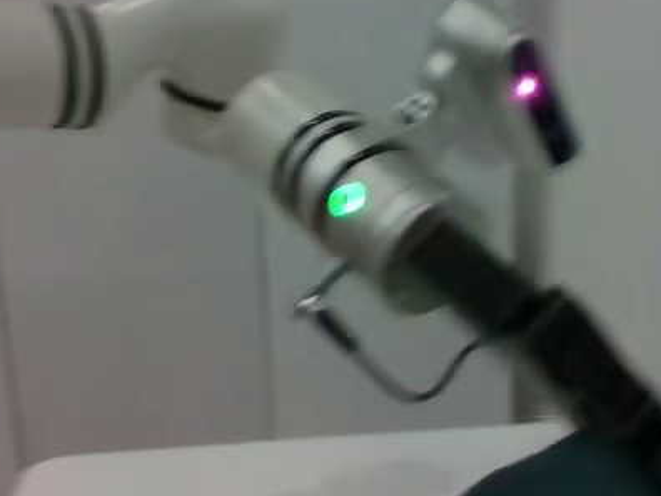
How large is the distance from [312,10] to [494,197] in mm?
396

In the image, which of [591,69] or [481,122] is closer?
[481,122]

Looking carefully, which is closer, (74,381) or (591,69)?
(591,69)

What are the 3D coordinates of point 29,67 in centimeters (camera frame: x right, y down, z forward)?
(-13.2, -8.0, 46.0)

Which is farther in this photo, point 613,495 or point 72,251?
point 72,251

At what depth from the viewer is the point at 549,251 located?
58.33 inches

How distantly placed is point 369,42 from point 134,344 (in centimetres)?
61.7

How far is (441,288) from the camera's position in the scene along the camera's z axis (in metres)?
0.39

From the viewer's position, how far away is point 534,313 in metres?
0.38

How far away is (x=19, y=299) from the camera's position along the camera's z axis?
64.64 inches

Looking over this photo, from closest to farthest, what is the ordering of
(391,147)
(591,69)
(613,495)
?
1. (613,495)
2. (391,147)
3. (591,69)

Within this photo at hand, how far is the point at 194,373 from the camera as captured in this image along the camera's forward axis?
168.7 centimetres

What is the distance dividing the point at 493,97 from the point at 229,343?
49.83 inches

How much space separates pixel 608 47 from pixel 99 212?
838 mm

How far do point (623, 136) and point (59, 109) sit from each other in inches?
31.11

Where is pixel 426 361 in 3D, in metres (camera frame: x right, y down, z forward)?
(0.160, 0.190, 1.678)

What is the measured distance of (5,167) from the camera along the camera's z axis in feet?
5.21

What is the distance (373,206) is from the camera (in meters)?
0.42

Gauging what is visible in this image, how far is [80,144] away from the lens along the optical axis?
1585mm

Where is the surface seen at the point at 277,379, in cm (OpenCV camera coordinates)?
(-8.7, 21.9, 169.6)

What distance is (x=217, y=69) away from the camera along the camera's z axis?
0.51 metres

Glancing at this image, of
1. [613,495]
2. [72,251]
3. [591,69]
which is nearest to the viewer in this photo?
[613,495]

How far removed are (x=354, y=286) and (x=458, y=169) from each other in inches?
10.40
